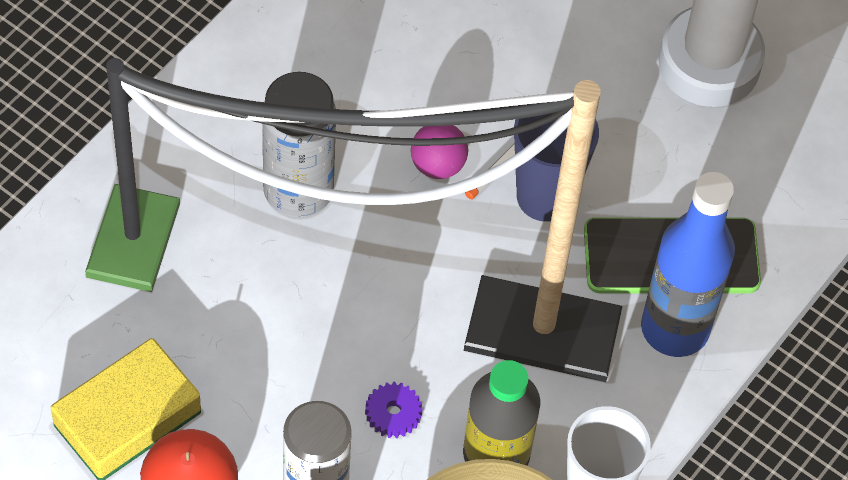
How far is it from the sponge at pixel <126, 409> over to the ball at pixel <439, 156> in m?
=> 0.35
Which is the far one, point <48, 164> or the ball at pixel <439, 156>?
=> point <48, 164>
As seen in the photo, which lies farther from the camera: the bottle at pixel <502, 415> or point <839, 20>?
=> point <839, 20>
Need depth of the sponge at pixel <126, 409> from the camera. [m]
=> 2.11
